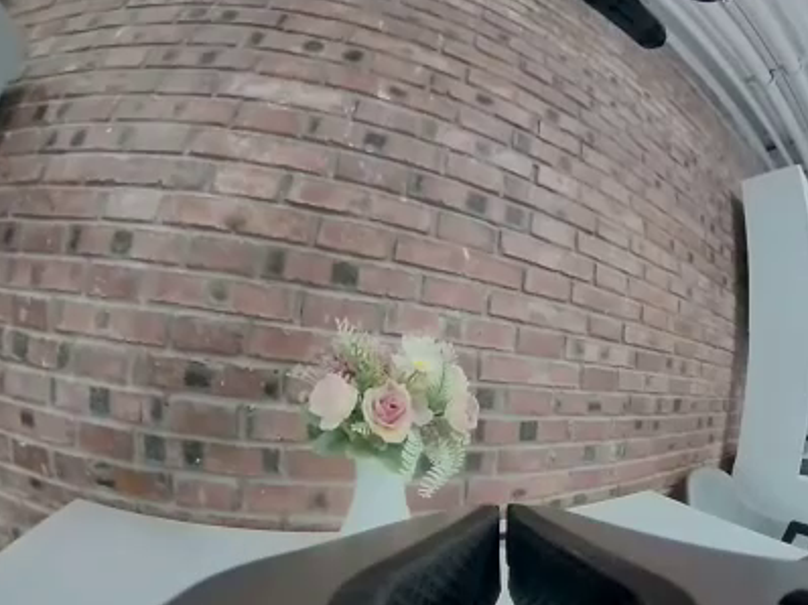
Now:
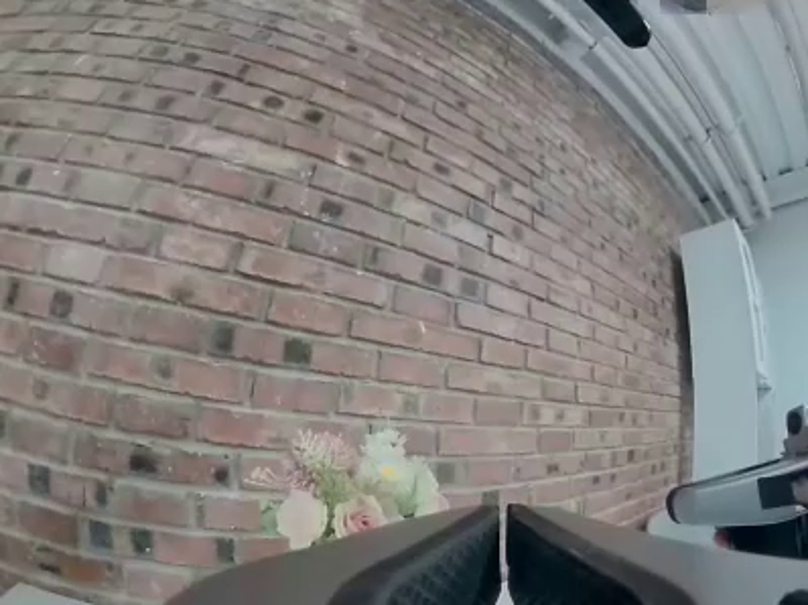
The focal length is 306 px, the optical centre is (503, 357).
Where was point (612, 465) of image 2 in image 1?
[656, 412]
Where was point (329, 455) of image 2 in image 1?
[366, 348]
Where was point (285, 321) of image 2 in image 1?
[333, 245]
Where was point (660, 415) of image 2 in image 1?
[711, 367]
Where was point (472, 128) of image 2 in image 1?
[514, 60]
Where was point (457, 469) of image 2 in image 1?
[497, 396]
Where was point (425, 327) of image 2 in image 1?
[469, 254]
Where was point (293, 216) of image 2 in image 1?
[338, 147]
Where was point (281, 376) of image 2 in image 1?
[329, 296]
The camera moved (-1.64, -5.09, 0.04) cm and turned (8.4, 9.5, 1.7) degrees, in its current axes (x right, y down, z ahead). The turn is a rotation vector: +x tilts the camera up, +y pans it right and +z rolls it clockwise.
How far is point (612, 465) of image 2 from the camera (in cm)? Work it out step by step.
Same point in image 1: (656, 412)
Lens distortion: too large to triangulate
Depth ~ 85.4 cm
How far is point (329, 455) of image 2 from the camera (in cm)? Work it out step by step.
Same point in image 1: (366, 348)
Lens distortion: too large to triangulate
Depth ~ 21.5 cm
